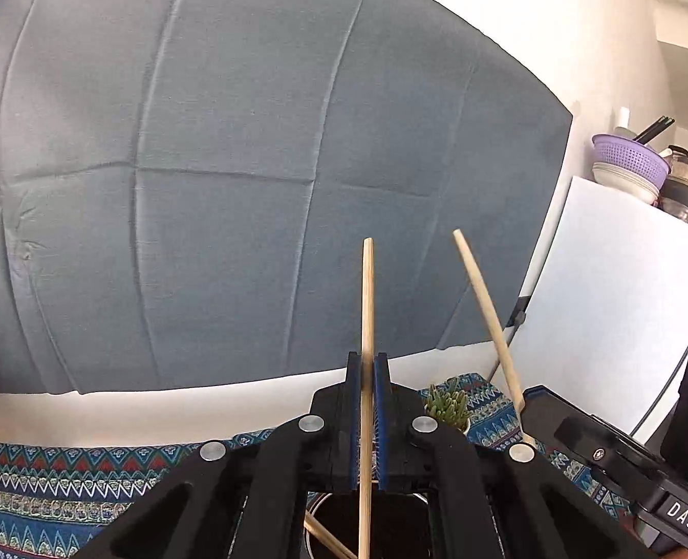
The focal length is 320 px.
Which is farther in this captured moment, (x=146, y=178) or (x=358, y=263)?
(x=358, y=263)

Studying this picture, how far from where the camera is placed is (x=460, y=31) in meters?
0.334

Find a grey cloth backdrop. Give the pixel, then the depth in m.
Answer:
(212, 181), 0.306 m

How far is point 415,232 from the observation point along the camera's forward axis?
0.465 m

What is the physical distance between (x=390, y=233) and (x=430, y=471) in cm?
39.9

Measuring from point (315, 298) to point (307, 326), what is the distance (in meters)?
0.047

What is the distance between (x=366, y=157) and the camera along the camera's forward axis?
1.234ft

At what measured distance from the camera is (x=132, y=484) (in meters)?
0.246

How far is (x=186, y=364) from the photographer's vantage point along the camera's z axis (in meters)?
0.388

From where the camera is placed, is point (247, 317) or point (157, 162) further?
point (247, 317)

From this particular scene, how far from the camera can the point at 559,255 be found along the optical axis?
26.61 inches

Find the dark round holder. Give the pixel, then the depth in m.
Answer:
(407, 545), 0.188 m

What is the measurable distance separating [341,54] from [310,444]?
0.377 meters

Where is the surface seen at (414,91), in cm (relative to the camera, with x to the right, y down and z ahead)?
(8.9, -25.0, 35.9)

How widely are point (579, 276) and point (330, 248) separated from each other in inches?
25.11

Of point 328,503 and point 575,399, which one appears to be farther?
point 575,399

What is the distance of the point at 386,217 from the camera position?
0.429 m

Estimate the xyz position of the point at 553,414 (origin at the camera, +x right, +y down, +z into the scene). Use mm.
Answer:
(82, 54, 96)

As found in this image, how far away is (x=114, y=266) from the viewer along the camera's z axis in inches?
11.35

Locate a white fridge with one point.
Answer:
[622, 284]

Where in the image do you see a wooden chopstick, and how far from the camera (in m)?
(367, 309), 0.148 m
